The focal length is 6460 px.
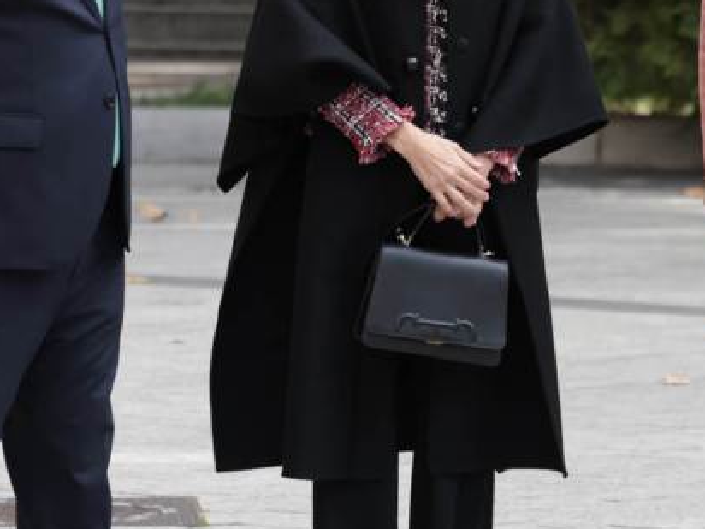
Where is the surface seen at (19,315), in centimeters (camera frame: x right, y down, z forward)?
(-53, 8, 1034)

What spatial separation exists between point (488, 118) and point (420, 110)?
14cm

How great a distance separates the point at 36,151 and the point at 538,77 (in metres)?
1.13

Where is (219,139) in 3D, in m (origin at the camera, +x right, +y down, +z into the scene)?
(-0.68, -0.64, 33.32)

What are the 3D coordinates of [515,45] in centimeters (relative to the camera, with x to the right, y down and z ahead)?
(28, -38, 1109)

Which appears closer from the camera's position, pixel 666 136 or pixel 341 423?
pixel 341 423

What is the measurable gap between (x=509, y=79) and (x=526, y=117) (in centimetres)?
8

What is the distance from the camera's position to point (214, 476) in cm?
1563

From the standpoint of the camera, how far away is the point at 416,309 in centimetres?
1075

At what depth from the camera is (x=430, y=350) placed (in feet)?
35.2

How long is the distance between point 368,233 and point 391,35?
344mm

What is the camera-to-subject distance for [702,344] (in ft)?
66.3

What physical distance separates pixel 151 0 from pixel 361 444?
34.6 m

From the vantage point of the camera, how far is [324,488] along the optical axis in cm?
1108

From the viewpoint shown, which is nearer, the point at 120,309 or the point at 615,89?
the point at 120,309

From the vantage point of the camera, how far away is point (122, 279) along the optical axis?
10983mm

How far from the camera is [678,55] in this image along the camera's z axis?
30.3m

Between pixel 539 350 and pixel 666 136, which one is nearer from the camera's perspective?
pixel 539 350

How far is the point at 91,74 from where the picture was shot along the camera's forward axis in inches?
411

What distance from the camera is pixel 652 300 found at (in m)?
22.2

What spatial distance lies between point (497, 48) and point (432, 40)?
0.12 m
